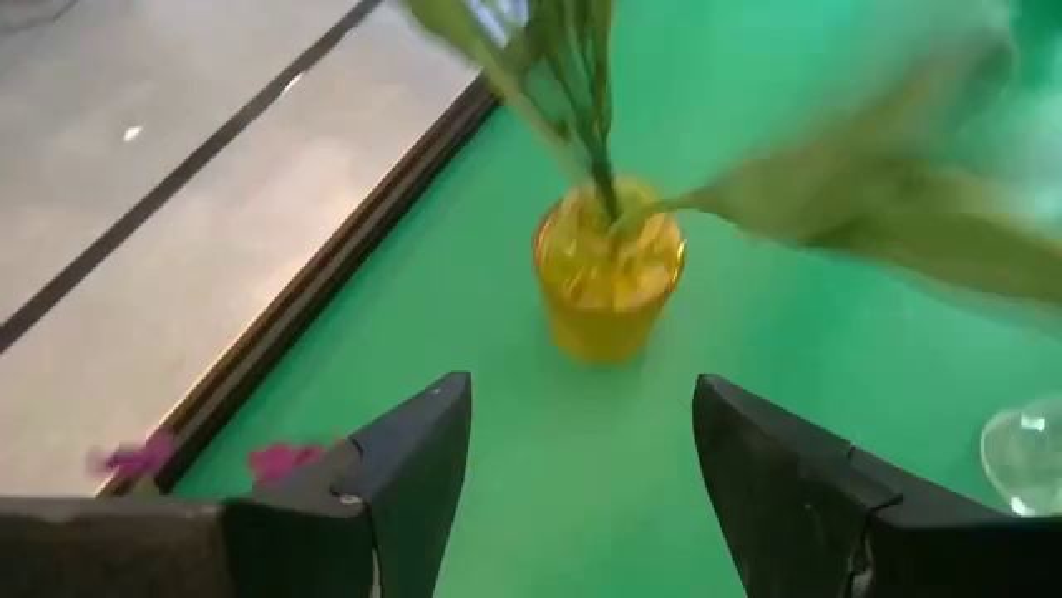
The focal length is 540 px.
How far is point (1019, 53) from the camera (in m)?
0.404
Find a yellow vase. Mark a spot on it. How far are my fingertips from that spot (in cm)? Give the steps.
Where the fingertips would meet: pixel (586, 398), depth ≈ 11.0 cm
Yellow vase: pixel (609, 274), depth ≈ 24.1 cm
Forward = object depth - fingertip depth = 24.1 - 11.0 = 13.1 cm
Right of the fingertips ≈ 2.3 cm
Down from the fingertips ≈ -3.2 cm
Distance = √(forward² + right² + down²) = √(13.1² + 2.3² + (-3.2)²) = 13.7 cm
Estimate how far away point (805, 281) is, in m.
0.323
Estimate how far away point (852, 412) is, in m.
0.285
